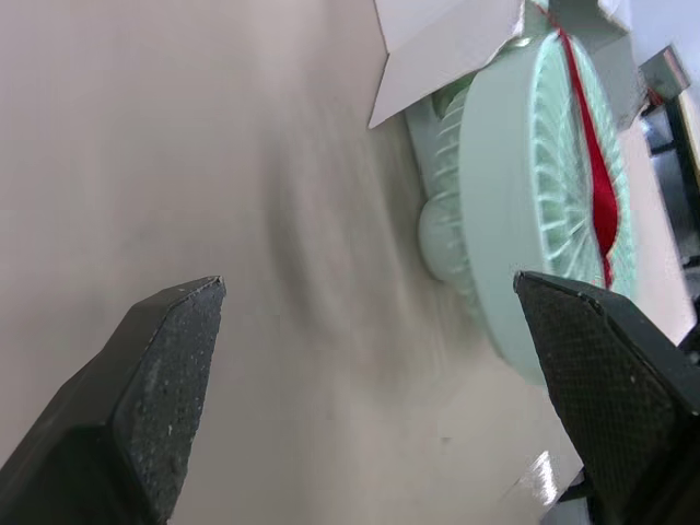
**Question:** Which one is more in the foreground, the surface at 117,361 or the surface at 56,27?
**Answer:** the surface at 117,361

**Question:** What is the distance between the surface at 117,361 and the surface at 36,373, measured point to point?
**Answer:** 6.4 centimetres

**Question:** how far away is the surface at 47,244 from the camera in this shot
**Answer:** 11.3 centimetres

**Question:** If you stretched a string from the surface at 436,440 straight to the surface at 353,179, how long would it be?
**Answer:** 13.2 centimetres

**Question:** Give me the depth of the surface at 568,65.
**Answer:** 19.1 centimetres

